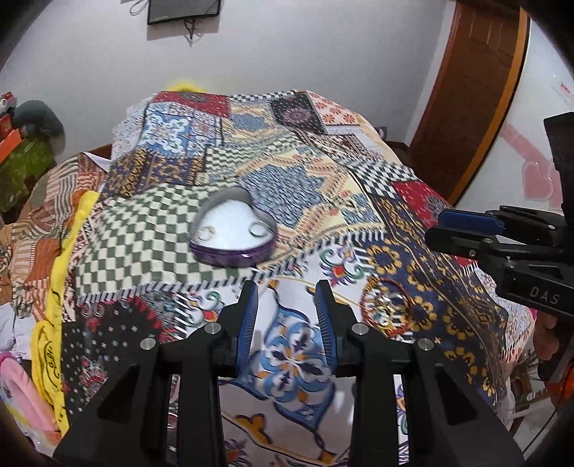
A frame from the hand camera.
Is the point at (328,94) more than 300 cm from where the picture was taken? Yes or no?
no
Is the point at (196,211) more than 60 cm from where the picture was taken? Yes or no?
no
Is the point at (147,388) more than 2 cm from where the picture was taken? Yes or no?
yes
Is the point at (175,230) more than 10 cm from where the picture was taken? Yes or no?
yes
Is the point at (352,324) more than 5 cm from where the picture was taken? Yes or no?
yes
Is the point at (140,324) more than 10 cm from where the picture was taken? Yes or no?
yes
